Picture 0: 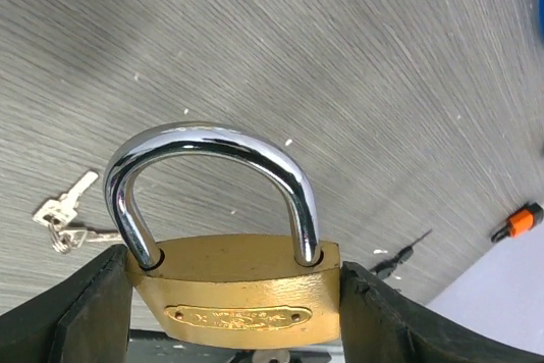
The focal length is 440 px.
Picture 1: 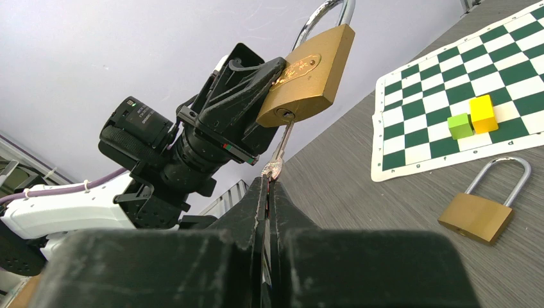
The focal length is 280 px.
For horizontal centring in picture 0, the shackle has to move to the right.
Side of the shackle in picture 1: right.
